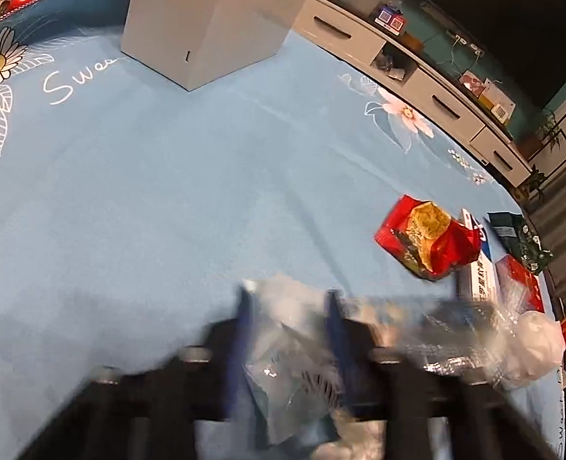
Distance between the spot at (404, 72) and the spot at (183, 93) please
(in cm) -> Around 175.1 centimetres.
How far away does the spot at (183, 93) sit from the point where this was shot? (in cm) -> The depth is 21.7 centimetres.
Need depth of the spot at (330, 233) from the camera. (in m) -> 0.197 metres, roughly.
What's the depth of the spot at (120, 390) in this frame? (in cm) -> It's roughly 6.5 centimetres from the lens.
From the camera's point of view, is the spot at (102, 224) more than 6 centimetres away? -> Yes.
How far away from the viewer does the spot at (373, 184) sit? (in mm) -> 254 millimetres, roughly.
